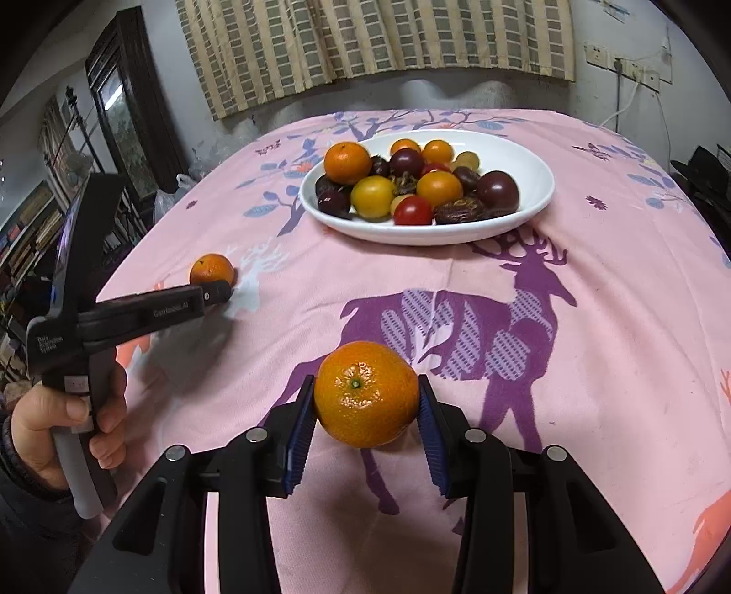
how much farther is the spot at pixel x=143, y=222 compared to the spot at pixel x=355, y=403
131.4 centimeters
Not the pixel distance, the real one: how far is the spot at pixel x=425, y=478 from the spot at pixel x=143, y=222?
215.0 centimeters
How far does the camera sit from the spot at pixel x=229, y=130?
105.1 centimeters
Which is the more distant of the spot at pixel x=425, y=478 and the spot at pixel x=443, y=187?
the spot at pixel x=443, y=187
